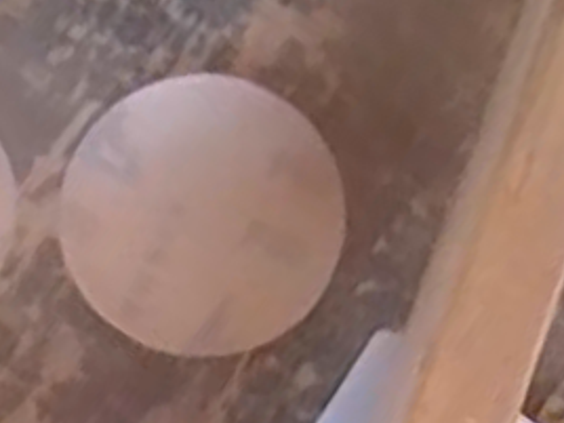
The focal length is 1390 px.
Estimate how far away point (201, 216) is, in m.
0.472
